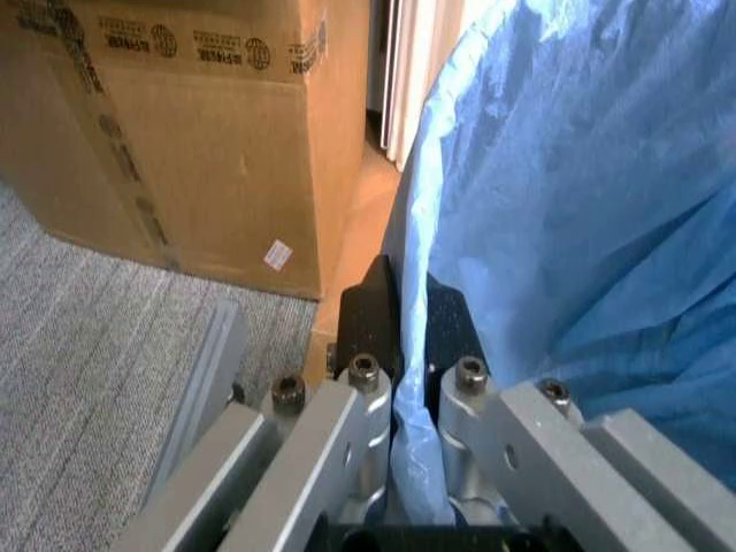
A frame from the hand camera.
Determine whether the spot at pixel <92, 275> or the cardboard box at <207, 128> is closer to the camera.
The cardboard box at <207, 128>.
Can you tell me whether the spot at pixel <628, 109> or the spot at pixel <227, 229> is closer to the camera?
The spot at pixel <628, 109>.
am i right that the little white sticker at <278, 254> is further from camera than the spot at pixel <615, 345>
Yes.
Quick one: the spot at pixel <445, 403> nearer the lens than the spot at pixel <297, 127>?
Yes.
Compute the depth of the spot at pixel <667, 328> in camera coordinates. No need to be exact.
21 cm.
